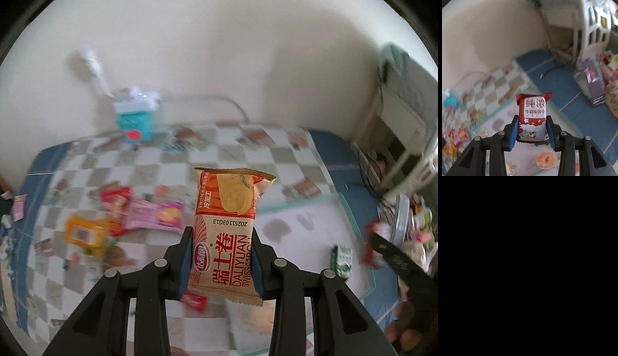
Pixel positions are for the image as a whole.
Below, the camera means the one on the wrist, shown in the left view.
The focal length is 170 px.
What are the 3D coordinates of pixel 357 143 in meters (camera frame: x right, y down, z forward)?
(0.520, -0.168, 0.454)

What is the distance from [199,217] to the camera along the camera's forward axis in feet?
0.342

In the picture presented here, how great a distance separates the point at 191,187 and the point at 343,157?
459 mm

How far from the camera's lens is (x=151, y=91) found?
351 mm

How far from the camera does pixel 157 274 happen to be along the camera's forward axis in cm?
6.5

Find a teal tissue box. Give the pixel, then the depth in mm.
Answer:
(134, 120), 338 mm

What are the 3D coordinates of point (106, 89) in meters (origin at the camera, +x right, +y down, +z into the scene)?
(-0.278, -0.246, 0.295)

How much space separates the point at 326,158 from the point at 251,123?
23.9 cm

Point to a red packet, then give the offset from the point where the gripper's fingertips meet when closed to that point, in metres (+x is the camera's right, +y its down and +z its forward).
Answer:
[117,205], offset (-0.177, -0.004, 0.123)

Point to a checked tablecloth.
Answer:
[154, 170]

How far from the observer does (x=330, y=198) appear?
314mm

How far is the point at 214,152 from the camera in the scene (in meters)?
0.388

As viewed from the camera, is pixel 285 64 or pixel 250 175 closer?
pixel 250 175

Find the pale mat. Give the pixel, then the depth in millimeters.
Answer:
[301, 219], 294 millimeters

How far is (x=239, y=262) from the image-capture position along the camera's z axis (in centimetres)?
9.0

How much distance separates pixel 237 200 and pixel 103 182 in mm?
361

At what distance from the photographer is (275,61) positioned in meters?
0.309

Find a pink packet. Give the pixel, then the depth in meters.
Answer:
[154,216], 0.250 meters

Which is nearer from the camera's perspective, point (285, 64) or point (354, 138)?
point (285, 64)

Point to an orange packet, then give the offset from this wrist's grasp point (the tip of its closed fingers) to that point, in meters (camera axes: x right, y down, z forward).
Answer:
[82,234], offset (-0.219, 0.040, 0.068)

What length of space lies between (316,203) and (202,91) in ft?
1.229

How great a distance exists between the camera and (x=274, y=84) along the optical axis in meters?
0.364
